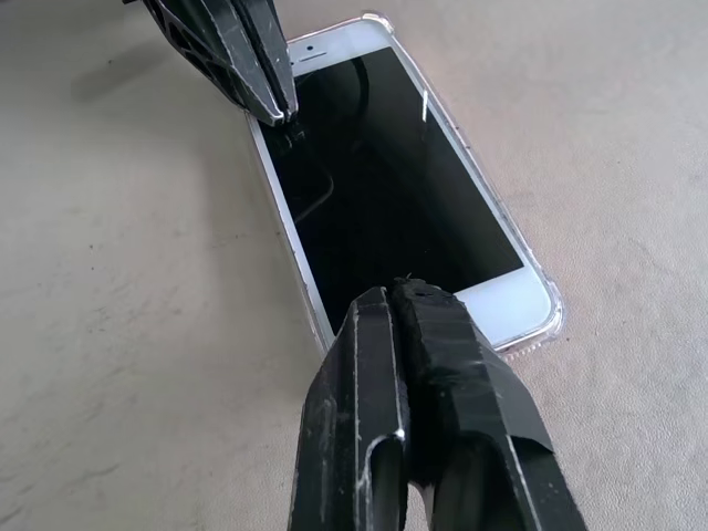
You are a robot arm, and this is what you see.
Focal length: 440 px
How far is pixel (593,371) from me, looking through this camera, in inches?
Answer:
I'd estimate 4.0 in.
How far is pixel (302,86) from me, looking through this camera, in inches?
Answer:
I'd estimate 5.4 in.
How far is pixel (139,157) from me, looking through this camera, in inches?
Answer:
I'd estimate 5.4 in.
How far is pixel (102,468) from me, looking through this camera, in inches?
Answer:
I'd estimate 4.0 in.
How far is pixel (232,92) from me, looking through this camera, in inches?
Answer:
I'd estimate 4.8 in.
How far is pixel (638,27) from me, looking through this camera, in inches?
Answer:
I'd estimate 5.5 in.
